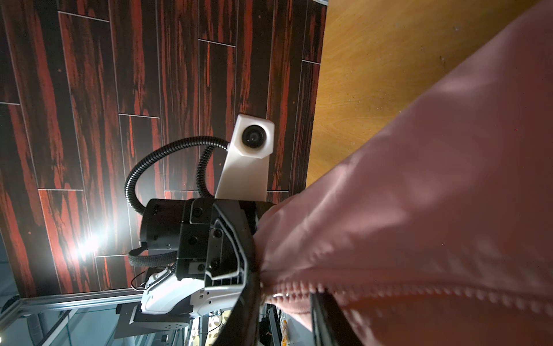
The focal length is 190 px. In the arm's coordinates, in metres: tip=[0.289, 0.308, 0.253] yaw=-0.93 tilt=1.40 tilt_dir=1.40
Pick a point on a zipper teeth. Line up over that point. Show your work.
Zipper teeth: pixel (298, 291)
Going straight down, the gripper lands at: (279, 280)
Error right in the image ≈ 0.009 m
Error up in the image ≈ -0.003 m
Image right, in the arm's axes = (cos(yaw), sin(yaw)) = (cos(-0.93), sin(-0.93)) = (0.598, -0.802)
Image up, in the arm's axes = (-sin(yaw), cos(yaw)) = (0.802, 0.598)
Move = error right * image right + error up * image up = 0.009 * (0.598, -0.802) + (-0.003) * (0.802, 0.598) = (0.003, -0.009) m
Target = tip + move = (0.289, 0.308) + (0.003, -0.009) = (0.292, 0.299) m
Length of the move = sqrt(0.003^2 + (-0.009)^2) = 0.009 m
Lined up to begin with (within 0.02 m)? 0.009 < 0.02, so yes
